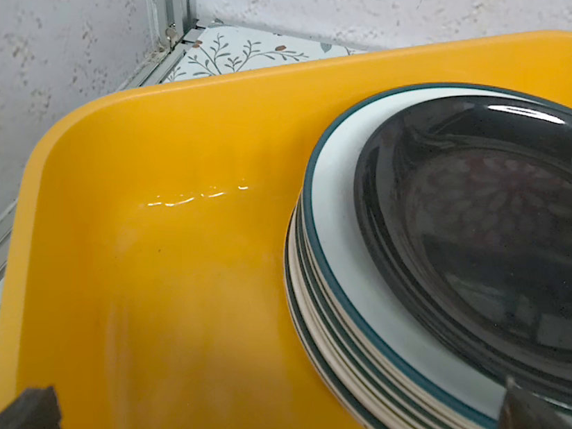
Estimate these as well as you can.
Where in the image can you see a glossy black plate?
(566, 254)
